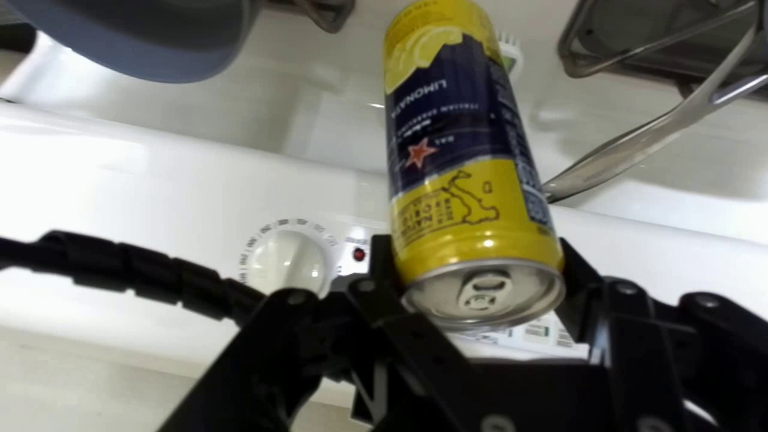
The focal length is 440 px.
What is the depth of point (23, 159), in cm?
32.9
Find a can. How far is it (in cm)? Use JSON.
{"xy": [476, 245], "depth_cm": 13.1}
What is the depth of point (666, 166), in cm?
41.3
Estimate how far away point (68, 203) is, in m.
0.32
